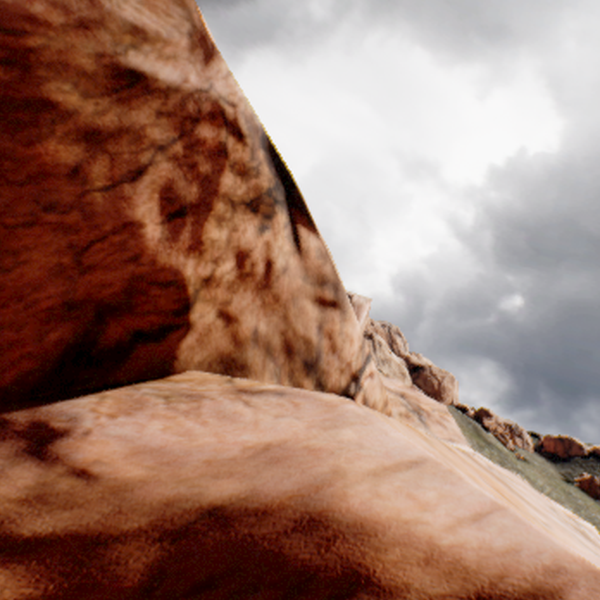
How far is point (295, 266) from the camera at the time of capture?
844 cm

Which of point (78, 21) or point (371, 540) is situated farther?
point (78, 21)

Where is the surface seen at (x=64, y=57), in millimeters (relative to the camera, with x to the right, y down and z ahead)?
(-2455, -2601, 5906)

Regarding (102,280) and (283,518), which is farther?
(102,280)

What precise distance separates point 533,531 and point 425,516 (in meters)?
0.66

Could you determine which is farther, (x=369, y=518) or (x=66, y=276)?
(x=66, y=276)

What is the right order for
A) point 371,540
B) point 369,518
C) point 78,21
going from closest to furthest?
point 371,540
point 369,518
point 78,21

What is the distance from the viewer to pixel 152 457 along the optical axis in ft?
16.4

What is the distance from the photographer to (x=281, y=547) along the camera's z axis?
3463mm

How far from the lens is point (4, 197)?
19.3 ft

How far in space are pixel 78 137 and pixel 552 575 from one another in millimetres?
5765

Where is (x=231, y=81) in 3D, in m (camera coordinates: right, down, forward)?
(-0.91, -3.00, 7.33)

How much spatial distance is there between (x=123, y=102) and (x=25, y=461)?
3.72 metres

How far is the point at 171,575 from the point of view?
11.0 feet

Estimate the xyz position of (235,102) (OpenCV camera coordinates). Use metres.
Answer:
(-0.87, -2.74, 7.43)

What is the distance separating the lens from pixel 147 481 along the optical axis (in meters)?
4.56

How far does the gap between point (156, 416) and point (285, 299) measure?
2.91 m

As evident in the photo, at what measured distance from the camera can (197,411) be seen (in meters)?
5.87

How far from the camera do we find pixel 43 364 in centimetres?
638

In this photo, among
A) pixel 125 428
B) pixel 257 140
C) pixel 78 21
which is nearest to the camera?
pixel 125 428

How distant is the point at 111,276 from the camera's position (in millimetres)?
6574

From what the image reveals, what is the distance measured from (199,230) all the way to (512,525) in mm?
5022

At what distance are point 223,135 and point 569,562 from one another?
6.12 meters
